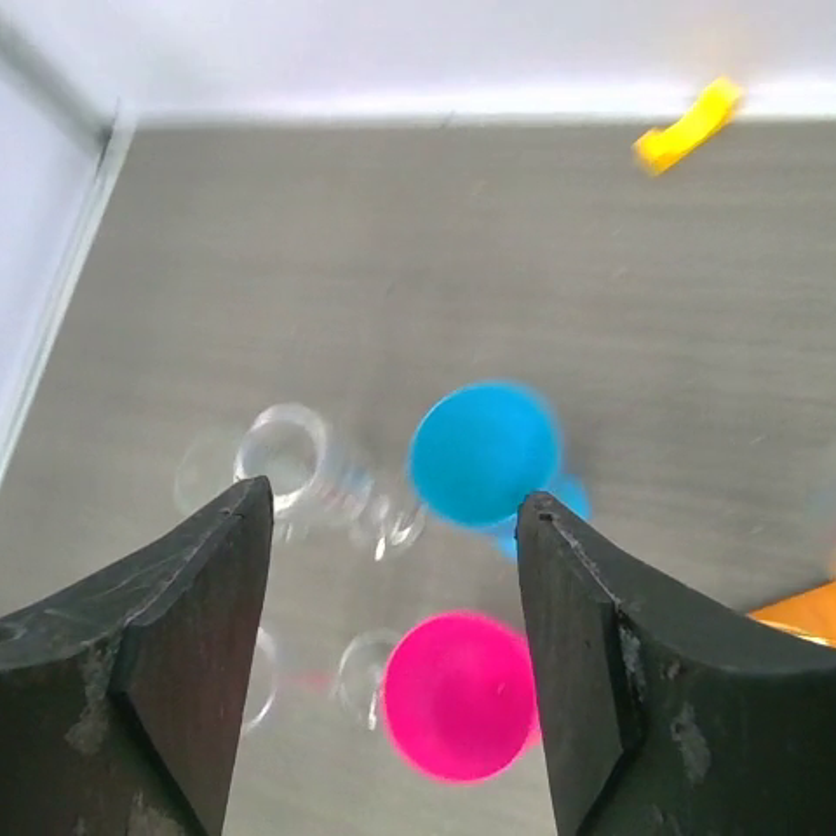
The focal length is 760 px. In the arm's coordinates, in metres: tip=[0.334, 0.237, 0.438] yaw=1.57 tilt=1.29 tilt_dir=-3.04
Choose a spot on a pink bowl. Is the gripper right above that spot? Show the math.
Pink bowl: pixel (458, 706)
Going straight down, the gripper lands at: (613, 665)
Offset right in the picture ≈ -0.065 m
Offset up in the picture ≈ -0.030 m
Picture right, in the arm's axes = (cos(yaw), sin(yaw)) = (cos(1.57), sin(1.57)) = (0.001, 1.000)
Picture up, in the arm's axes = (-sin(yaw), cos(yaw)) = (-1.000, 0.001)
Move = offset right * picture right + offset up * picture up = -0.065 * (0.001, 1.000) + (-0.030) * (-1.000, 0.001) = (0.030, -0.065) m
Goal = tip + move = (0.334, 0.237) + (0.030, -0.065) = (0.364, 0.172) m
Distance to move = sqrt(0.030^2 + (-0.065)^2) = 0.072 m
Lined up (within 0.02 m)? 0.072 >= 0.02, so no
